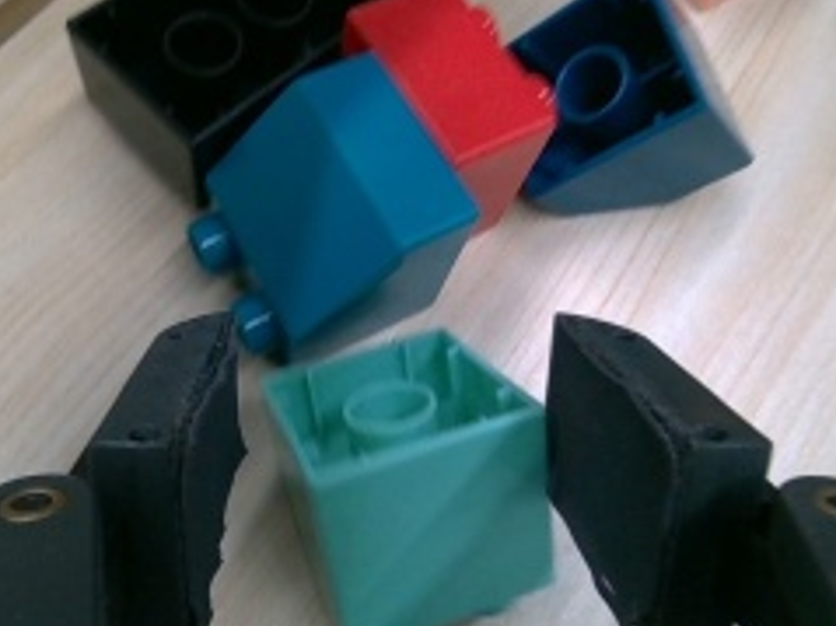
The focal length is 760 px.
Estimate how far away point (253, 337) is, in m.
0.120
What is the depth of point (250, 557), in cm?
11.7
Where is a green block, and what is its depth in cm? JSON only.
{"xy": [411, 435], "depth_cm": 9.0}
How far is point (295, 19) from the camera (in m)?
0.126
